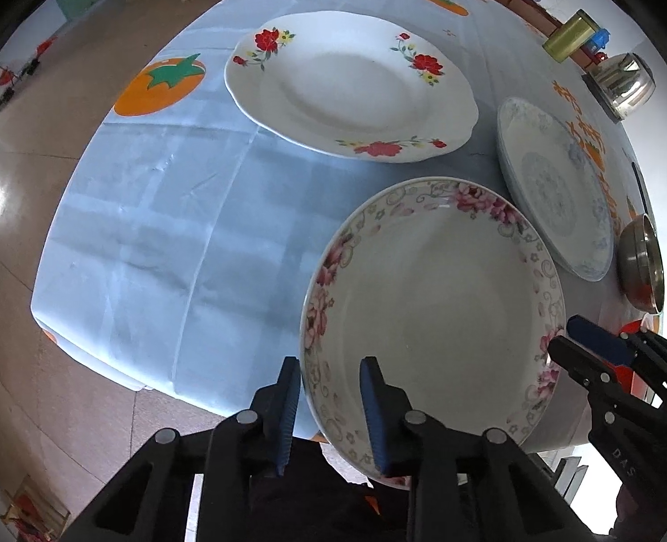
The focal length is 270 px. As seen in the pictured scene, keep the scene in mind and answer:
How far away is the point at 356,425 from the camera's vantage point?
122 mm

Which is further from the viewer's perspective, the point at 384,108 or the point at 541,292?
the point at 384,108

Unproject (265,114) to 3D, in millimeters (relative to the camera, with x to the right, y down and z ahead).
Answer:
(-39, -92, 137)

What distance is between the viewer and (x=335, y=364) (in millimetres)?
129

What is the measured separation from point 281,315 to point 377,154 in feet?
0.33

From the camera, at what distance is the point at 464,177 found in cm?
17.5

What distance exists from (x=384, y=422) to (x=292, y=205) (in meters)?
0.12

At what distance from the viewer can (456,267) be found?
0.15 meters

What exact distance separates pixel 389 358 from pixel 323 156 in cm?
12.6

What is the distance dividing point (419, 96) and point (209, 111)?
0.16 m

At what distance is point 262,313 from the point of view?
14.1 cm

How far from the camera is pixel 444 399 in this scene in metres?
0.14

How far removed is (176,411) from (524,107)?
1155mm

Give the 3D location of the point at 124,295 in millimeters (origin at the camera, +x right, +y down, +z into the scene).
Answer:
(-126, 12, 130)

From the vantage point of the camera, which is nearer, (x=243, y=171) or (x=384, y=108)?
(x=243, y=171)

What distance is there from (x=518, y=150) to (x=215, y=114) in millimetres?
247

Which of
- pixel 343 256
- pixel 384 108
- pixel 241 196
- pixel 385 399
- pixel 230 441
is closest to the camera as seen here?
pixel 230 441

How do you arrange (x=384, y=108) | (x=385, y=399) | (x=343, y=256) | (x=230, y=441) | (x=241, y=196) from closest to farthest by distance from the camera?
(x=230, y=441)
(x=385, y=399)
(x=343, y=256)
(x=241, y=196)
(x=384, y=108)

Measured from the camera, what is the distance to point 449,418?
13.7 centimetres

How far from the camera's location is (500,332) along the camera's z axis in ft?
0.50

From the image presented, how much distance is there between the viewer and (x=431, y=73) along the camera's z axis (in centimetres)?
17.2

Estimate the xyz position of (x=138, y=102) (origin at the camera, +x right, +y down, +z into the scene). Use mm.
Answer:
(-160, -147, 153)

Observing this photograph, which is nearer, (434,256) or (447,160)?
(434,256)
